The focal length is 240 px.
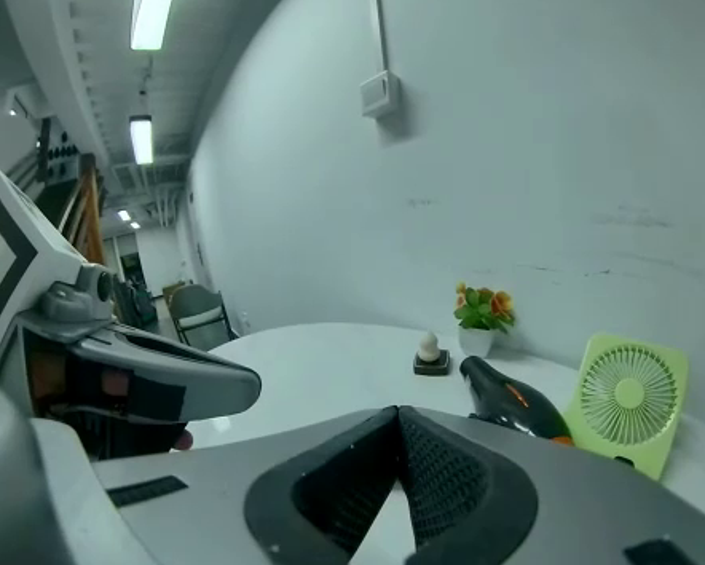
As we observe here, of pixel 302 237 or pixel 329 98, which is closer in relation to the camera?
pixel 329 98

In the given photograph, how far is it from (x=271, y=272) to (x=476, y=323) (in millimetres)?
1068

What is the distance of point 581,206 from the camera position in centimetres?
26.2

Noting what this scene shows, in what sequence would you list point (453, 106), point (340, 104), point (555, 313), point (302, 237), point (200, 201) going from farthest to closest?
1. point (200, 201)
2. point (302, 237)
3. point (340, 104)
4. point (453, 106)
5. point (555, 313)

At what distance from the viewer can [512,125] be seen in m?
0.310

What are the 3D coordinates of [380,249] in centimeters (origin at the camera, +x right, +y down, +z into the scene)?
(7.1, -8.6, 62.1)

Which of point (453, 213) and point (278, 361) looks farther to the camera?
point (278, 361)

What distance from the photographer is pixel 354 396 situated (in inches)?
15.46

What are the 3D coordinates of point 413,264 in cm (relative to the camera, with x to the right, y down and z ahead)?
(14.2, -4.4, 54.9)

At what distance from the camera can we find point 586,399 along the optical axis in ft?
0.564

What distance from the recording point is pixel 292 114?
0.786m

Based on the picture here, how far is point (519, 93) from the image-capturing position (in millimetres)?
284

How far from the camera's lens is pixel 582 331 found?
11.41 inches

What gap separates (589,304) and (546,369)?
0.454 feet

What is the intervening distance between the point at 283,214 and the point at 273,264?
299 mm

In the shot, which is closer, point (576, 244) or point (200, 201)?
point (576, 244)

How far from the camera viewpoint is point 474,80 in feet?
1.092

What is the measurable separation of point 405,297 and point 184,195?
13.974 feet

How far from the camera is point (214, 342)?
233.4 centimetres

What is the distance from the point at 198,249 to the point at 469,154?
375.8cm

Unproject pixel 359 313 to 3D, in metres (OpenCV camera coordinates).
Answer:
(0.021, 0.098, 0.757)

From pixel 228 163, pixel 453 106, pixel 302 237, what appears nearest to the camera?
pixel 453 106

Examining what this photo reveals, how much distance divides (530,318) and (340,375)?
0.384m
